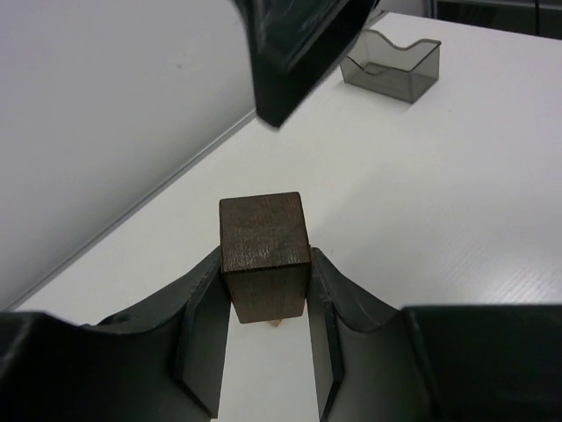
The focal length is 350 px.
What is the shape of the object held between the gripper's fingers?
A rectangular block
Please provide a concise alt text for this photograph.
A black gripper grasps a brown block above a white surface, with a transparent open container in the background.
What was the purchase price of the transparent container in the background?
The purchase price of the container cannot be determined from the photograph.
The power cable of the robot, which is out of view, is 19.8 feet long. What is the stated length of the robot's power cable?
The robot's power cable is stated to be 19.8 feet long.
Please tell me the depth of the dark brown wooden block @ (263, 255) as seen from the camera. (Unit: centimeters) Round it. Digits only.
12
